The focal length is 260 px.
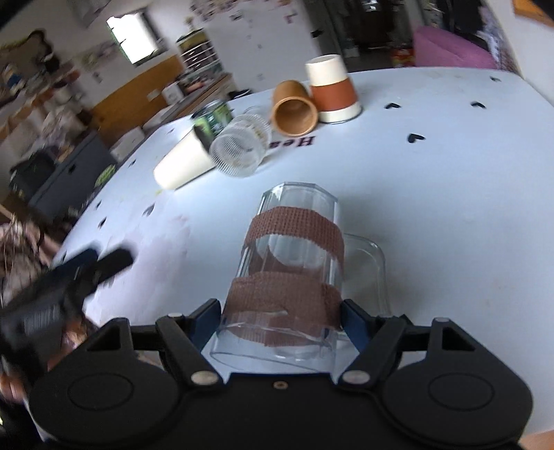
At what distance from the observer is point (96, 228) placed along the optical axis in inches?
19.35

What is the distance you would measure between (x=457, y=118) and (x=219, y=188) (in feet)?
1.24

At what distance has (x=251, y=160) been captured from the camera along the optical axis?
13.95 inches

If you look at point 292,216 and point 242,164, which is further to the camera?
point 242,164

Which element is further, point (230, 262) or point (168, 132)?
point (168, 132)

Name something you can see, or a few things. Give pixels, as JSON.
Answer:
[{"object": "clear glass mug", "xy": [294, 263]}]

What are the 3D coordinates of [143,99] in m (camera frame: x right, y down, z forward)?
(-1.502, -1.520, 2.169)

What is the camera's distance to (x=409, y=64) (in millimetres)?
1912

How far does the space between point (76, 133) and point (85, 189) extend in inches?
24.01

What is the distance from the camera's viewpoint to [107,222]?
18.84 inches

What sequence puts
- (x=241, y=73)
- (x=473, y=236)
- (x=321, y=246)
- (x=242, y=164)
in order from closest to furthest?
(x=321, y=246) → (x=473, y=236) → (x=242, y=164) → (x=241, y=73)

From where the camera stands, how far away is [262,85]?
104.10 inches

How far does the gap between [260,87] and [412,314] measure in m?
3.17

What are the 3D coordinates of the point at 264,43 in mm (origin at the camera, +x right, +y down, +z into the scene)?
(-197, -2148, 2191)

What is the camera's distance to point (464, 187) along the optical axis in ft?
0.70

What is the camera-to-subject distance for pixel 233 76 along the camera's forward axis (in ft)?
8.61

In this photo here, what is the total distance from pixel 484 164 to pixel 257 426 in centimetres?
32.4

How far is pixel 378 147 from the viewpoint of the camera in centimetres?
30.3
